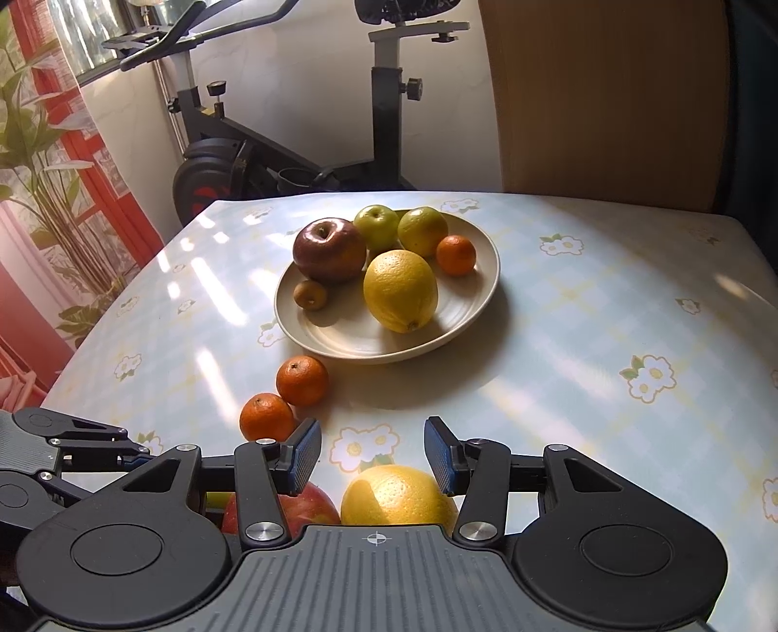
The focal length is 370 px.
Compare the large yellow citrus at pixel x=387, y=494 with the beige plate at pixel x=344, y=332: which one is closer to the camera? The large yellow citrus.
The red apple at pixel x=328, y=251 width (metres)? 0.067 m.
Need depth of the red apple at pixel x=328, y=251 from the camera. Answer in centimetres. 30.4 cm.
